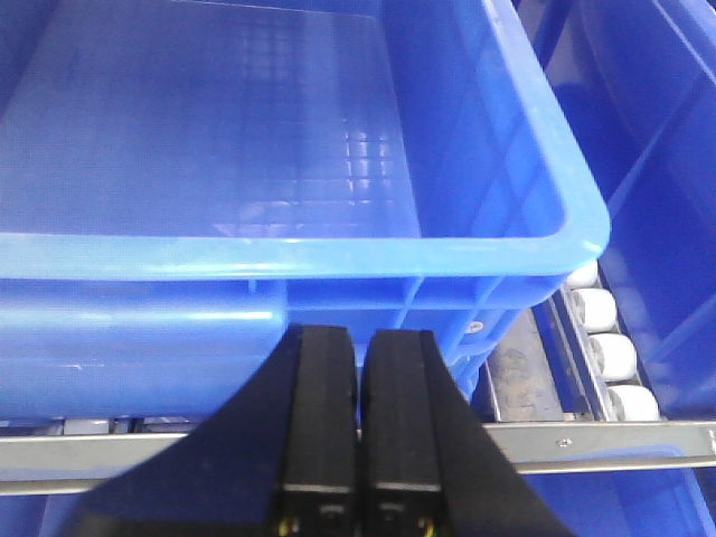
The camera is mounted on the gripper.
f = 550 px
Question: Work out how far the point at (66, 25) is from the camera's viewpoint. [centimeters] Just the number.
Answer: 49.2

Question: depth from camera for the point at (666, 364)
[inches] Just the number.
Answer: 13.2

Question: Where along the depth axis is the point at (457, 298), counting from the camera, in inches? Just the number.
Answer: 7.7

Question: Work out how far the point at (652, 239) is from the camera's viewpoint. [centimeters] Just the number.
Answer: 34.1

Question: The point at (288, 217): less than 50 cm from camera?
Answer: yes

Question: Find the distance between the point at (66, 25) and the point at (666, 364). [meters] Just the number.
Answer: 0.539

